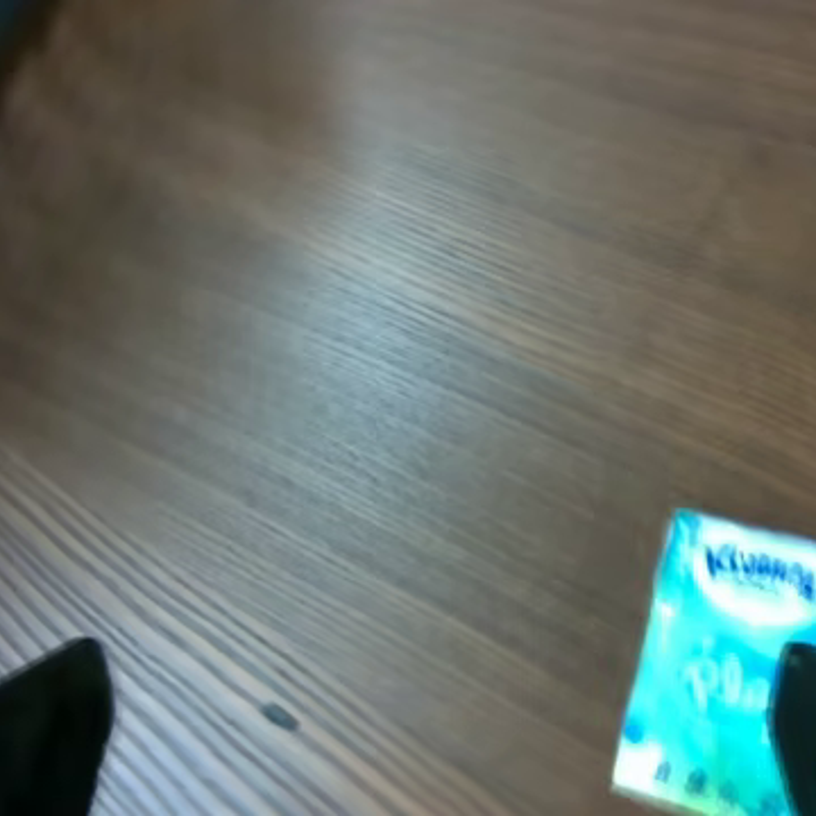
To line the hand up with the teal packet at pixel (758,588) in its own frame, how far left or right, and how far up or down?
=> right: 8.1 centimeters, down: 5.0 centimeters
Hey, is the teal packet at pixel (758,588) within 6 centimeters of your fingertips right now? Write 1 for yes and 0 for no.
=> 0
